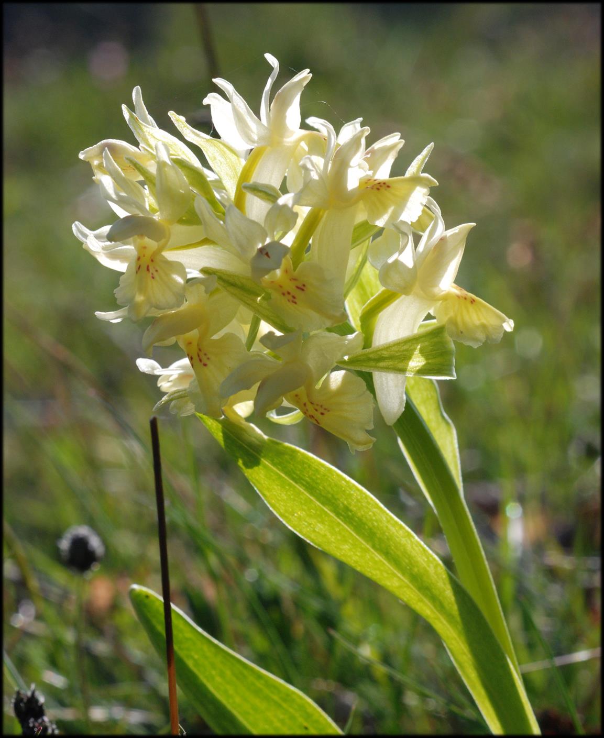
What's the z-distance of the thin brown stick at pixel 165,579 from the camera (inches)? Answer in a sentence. The thin brown stick at pixel 165,579 lies at roughly 7in from the camera.
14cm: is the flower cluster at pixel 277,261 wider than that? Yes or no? no
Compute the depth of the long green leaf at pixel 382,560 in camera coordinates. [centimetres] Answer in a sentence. The camera is separated from the long green leaf at pixel 382,560 by 19cm.
